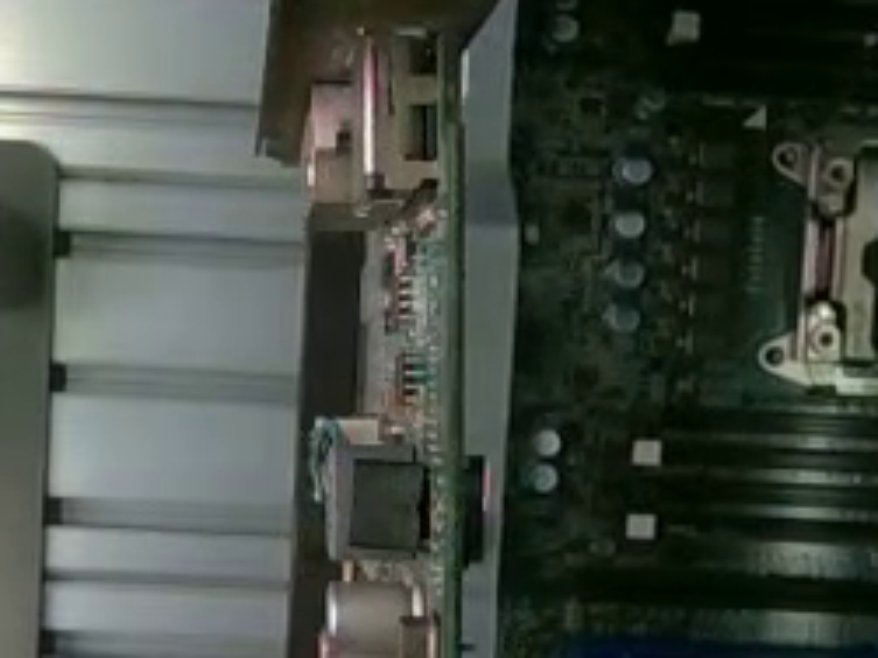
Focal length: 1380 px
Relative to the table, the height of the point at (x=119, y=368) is 0.0 cm.
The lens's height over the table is 40.9 cm.
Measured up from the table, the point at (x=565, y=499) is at 1.7 cm.
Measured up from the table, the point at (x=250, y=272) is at 0.0 cm.
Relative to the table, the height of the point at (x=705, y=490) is 1.8 cm.
